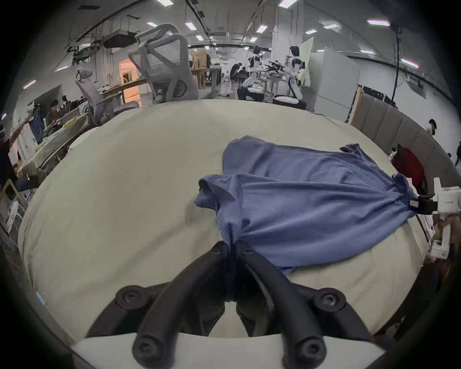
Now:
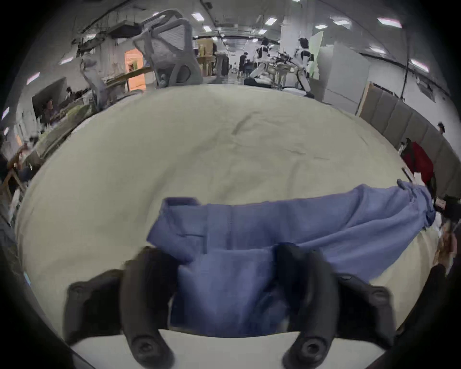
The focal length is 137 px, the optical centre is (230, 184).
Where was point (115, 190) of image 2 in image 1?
[136, 218]
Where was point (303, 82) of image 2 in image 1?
[295, 90]
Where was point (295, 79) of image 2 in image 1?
[287, 87]
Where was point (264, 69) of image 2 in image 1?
[256, 77]
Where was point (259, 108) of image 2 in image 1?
[255, 129]
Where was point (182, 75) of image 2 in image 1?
[178, 90]
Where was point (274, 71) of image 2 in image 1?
[266, 79]
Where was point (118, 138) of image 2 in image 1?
[125, 161]
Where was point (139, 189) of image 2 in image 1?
[160, 218]
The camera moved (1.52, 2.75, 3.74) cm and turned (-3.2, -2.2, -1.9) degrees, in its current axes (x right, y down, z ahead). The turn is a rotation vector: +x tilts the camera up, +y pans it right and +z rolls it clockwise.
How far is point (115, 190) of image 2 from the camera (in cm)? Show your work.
Same point in image 1: (136, 218)
Lens distortion: too large to triangulate
Depth ~ 13.4 cm
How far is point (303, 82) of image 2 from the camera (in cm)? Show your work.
Same point in image 1: (295, 90)
Lens distortion: too large to triangulate
Depth ~ 194.8 cm
